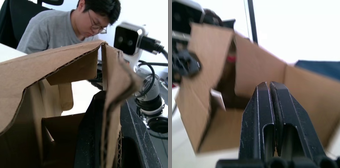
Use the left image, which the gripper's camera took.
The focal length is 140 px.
What's the straight distance from the surface at 116,37 over to the surface at 139,28, in cm? Tell me briefly. -> Around 4 cm.
Tell me the distance from the viewpoint to the surface at 72,55. Measure in cm. Tell me briefly. -> Maybe 6 cm.
Give the depth of the surface at 59,16 relative to the camera. Measure in cm. Tell me briefly. -> It's roughly 78 cm from the lens.
What's the distance from my viewpoint to the surface at 139,28, in cm? Tell me briefly. -> 19 cm.
